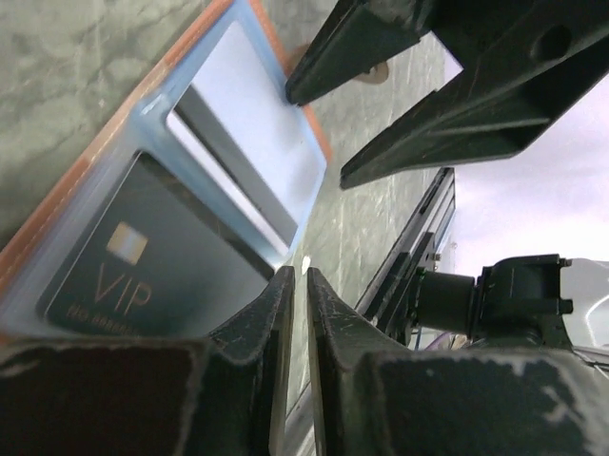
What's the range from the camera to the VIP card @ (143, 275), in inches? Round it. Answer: 4
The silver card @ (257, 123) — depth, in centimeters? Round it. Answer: 15
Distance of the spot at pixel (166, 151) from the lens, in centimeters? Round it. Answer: 11
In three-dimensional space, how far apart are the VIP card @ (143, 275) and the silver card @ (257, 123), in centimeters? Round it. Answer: 8
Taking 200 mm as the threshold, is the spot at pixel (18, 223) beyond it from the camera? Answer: no
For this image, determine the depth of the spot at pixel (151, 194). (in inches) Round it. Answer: 4
